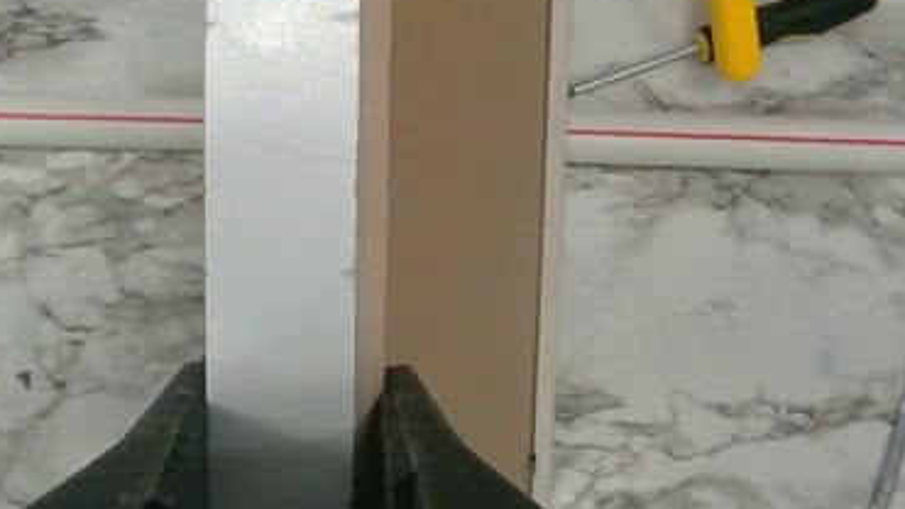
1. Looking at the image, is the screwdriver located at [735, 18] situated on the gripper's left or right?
Right
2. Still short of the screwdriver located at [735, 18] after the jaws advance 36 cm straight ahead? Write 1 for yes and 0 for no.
0
